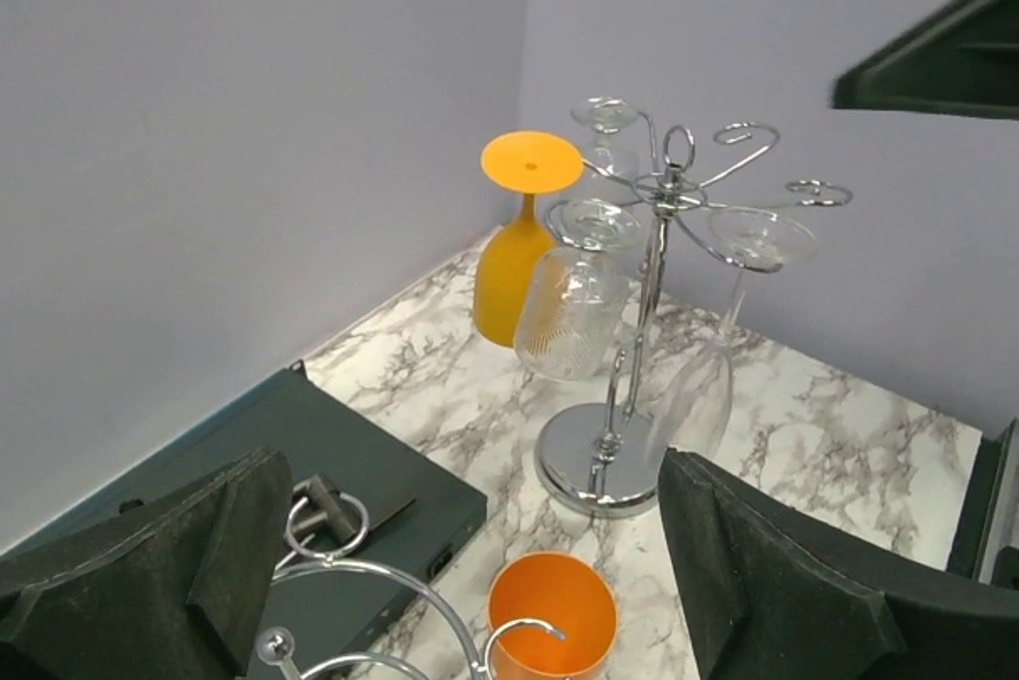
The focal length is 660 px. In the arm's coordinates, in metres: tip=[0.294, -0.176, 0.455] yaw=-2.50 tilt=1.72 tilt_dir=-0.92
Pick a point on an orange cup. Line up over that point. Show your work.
Orange cup: at (548, 585)
Spot straight below the gripper: below the picture
Error right in the picture ≈ 0.049 m
Error up in the picture ≈ 0.152 m
Picture right, in the arm's axes = (cos(yaw), sin(yaw)) = (cos(-2.50), sin(-2.50)) = (-0.801, -0.598)
Picture up, in the arm's axes = (-sin(yaw), cos(yaw)) = (0.598, -0.801)
Move = error right · picture right + error up · picture up = 0.049 · (-0.801, -0.598) + 0.152 · (0.598, -0.801) = (0.052, -0.151) m
Target = tip + move = (0.294, -0.176) + (0.052, -0.151) = (0.346, -0.327) m
Length of the move = √(0.052² + (-0.151)²) = 0.160 m
Lined up already (within 0.02 m)? 0.160 ≥ 0.02, so no
